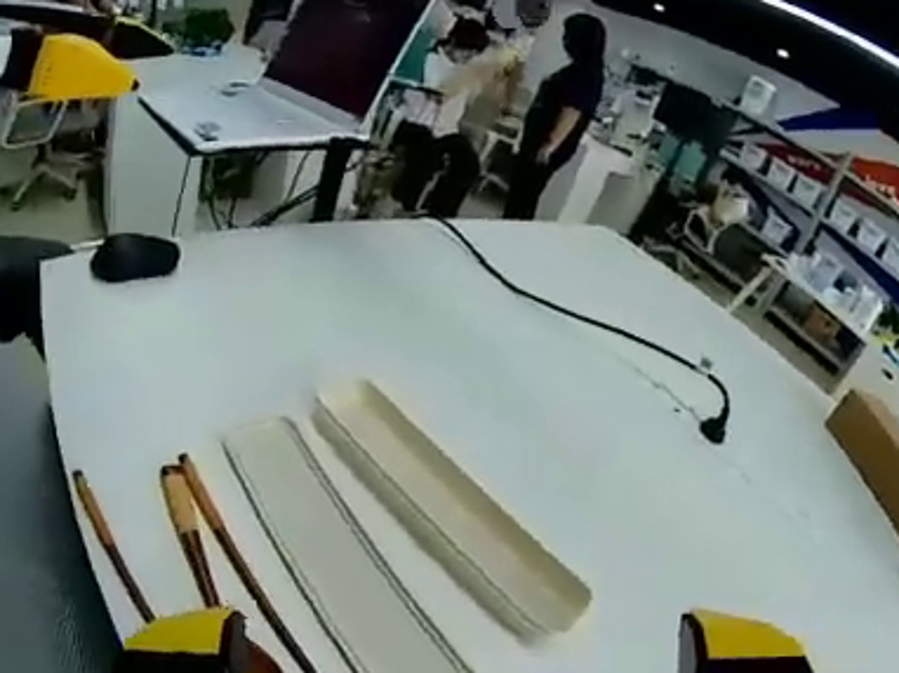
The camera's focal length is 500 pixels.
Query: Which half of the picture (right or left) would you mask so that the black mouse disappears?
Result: left
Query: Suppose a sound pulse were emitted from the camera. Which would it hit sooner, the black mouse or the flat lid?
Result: the flat lid
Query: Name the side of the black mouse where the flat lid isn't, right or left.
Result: left
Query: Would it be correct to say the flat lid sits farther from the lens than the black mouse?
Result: no
